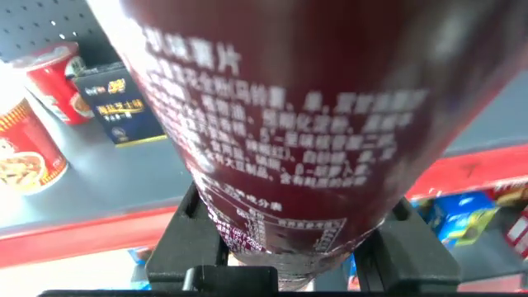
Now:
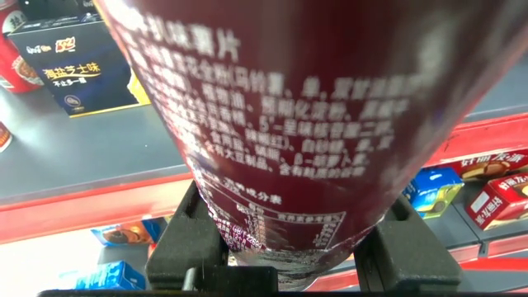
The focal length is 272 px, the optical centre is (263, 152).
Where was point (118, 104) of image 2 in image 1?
[156, 134]
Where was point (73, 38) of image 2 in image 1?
[122, 79]
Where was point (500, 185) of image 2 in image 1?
out of view
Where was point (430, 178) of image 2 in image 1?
[459, 204]
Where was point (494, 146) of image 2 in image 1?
[523, 171]
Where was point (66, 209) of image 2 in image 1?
[111, 230]
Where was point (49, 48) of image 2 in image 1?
[103, 88]
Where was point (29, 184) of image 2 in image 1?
[81, 206]
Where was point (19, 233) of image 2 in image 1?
[71, 250]
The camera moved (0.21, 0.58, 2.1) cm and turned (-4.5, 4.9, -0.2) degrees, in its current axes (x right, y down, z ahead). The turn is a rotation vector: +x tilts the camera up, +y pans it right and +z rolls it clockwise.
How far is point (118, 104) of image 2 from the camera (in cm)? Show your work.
In image 1: (156, 134)
Lens distortion: small
With the camera's turn undone = (156, 134) rotated by (4.5, -4.9, 0.2) degrees = (127, 111)
Parallax in x = 127 - 118 = 9 px, too small to triangulate
Estimated depth ≈ 32.6 cm
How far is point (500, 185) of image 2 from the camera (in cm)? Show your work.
In image 1: out of view, so can't triangulate
Estimated depth ≈ 59.3 cm
